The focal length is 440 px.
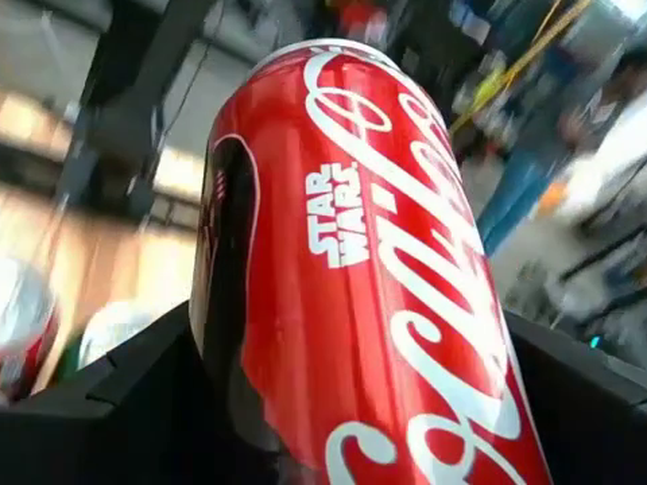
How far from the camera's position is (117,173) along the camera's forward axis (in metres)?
0.569

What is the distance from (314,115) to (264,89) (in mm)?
15

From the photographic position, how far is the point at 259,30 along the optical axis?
972mm

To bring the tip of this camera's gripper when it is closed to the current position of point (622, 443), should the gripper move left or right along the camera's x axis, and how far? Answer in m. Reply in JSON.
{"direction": "right", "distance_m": 0.035}

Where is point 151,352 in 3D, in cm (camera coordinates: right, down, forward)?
(-3.0, 1.9, 7.4)

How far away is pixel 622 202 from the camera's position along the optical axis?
3899mm

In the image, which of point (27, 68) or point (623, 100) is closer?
point (27, 68)

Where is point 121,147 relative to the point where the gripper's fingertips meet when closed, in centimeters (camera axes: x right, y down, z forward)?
(-25.6, -13.6, 41.7)

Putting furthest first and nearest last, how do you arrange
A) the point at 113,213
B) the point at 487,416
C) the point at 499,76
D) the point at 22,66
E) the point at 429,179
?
the point at 499,76 → the point at 22,66 → the point at 113,213 → the point at 429,179 → the point at 487,416

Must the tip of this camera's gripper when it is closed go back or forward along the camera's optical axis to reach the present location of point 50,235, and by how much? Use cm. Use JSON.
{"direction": "forward", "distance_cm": 43.8}

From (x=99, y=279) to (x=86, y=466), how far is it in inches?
22.16

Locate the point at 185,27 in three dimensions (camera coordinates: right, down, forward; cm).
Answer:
(-15.8, -24.6, 49.0)

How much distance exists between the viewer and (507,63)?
2.426 meters

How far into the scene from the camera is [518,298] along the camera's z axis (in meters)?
3.352

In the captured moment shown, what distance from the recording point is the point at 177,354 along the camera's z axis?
79mm

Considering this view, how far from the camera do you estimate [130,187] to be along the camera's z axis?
0.599 metres

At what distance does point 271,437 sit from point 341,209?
39 mm

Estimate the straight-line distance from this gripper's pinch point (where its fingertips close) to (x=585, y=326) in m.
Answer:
3.761

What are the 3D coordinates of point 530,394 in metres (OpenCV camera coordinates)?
(0.038, 0.028, 0.081)

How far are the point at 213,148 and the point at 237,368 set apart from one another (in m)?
0.051

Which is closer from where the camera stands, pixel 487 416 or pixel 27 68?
pixel 487 416

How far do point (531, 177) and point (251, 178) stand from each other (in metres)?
2.924

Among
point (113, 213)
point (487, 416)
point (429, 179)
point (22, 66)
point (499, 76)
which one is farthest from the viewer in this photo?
point (499, 76)

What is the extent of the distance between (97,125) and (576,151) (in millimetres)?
2827

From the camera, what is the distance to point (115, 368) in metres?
0.067

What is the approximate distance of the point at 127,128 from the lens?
1.718 ft

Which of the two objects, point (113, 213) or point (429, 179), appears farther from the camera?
point (113, 213)
